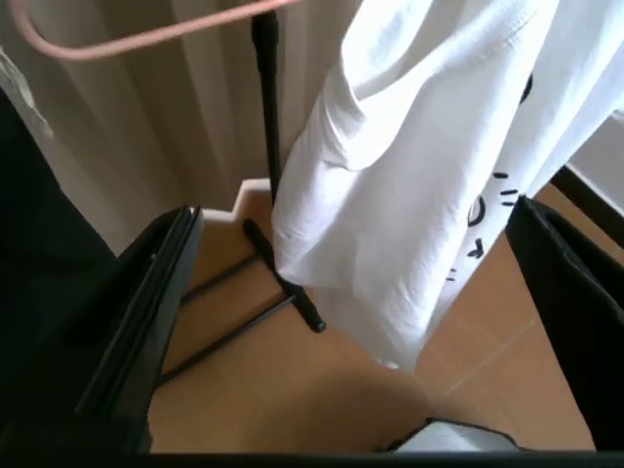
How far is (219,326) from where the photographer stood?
45.11 inches

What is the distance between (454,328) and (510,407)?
23.8 centimetres

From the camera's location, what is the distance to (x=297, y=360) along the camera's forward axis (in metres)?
1.114

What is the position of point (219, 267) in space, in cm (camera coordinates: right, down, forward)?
(-26.8, 9.6, 123.1)

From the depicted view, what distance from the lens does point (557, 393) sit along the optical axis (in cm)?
106.8

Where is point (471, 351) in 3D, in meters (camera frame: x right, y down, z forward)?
(0.434, 0.320, 1.129)

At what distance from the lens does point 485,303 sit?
1.201 m

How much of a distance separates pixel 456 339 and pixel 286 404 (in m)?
0.491

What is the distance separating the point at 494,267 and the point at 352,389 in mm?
569

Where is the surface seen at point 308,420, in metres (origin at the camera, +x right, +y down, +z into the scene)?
(-0.007, 0.461, 1.037)

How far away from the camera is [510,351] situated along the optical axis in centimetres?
112.9

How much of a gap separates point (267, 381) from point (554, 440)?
28.62 inches

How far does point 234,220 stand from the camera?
131.4 cm

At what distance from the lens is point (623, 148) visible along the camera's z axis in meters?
1.125

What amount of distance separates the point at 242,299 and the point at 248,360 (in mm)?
171

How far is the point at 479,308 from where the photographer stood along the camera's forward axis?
119.4cm

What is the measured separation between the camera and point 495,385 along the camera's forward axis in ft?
3.548

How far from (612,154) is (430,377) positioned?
0.811 meters
